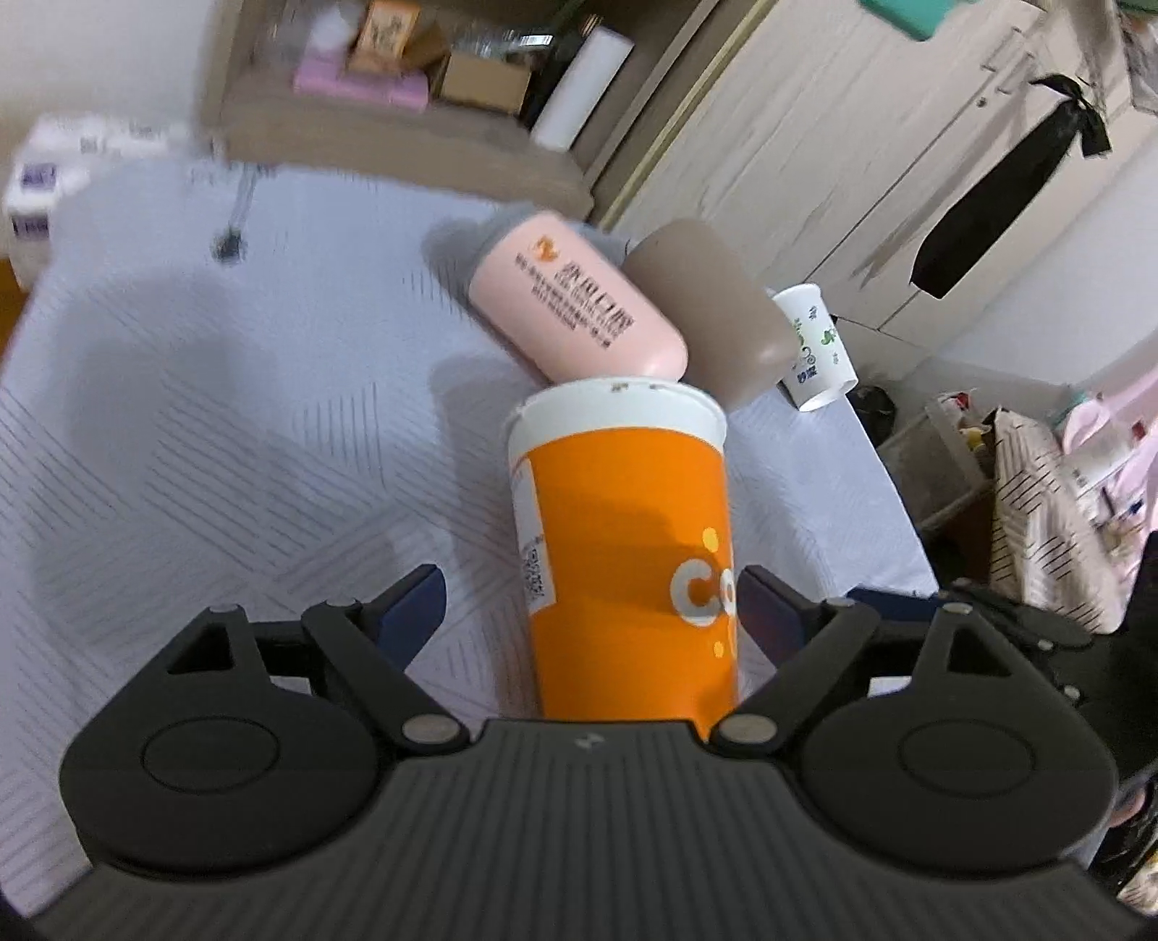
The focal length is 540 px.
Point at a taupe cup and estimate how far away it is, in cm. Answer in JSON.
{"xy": [713, 307], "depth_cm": 29.2}
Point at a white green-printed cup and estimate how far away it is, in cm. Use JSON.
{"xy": [818, 347], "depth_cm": 37.2}
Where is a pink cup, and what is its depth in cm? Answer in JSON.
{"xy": [579, 311], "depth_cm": 23.9}
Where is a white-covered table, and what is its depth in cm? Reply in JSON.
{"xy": [217, 435], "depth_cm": 17.3}
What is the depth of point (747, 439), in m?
0.34
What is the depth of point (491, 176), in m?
0.59
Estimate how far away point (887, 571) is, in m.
0.35
